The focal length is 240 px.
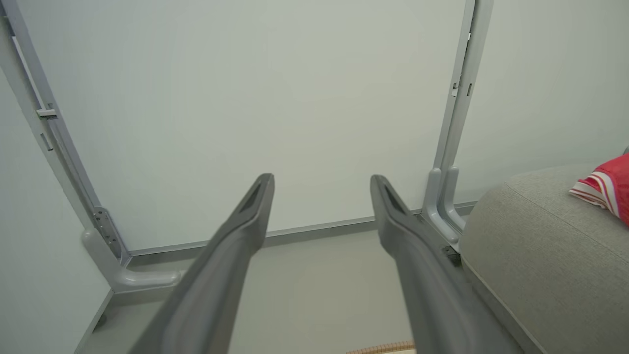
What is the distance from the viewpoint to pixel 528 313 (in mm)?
420

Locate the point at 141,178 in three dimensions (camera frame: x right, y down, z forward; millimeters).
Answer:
(-427, 20, 584)

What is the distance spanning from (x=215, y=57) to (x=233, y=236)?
1.763 ft

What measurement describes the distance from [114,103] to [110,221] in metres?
0.314

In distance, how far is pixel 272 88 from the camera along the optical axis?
559 millimetres

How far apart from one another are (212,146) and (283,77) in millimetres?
239

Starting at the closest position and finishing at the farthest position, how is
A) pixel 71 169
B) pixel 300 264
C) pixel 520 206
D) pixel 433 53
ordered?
pixel 520 206 < pixel 71 169 < pixel 433 53 < pixel 300 264

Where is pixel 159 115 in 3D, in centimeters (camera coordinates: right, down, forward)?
(-34.8, -12.3, 53.2)

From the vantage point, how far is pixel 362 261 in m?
0.727

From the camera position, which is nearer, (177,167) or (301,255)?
(177,167)

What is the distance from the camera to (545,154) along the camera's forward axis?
83.7 cm

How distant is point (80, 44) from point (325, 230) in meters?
0.785

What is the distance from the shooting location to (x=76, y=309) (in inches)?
17.50

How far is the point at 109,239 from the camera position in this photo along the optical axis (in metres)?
0.634

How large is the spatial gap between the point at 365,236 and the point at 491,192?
0.405 m

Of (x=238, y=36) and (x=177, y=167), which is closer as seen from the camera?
(x=238, y=36)

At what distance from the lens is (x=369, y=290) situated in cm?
64.0

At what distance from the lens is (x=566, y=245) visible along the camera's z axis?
0.370 m

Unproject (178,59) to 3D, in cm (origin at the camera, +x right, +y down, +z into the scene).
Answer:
(-28.5, -23.1, 49.4)

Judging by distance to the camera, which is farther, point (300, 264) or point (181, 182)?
point (300, 264)

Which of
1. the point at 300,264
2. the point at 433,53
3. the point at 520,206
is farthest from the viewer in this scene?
the point at 300,264

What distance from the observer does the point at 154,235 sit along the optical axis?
2.166ft

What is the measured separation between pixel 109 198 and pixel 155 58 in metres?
0.371
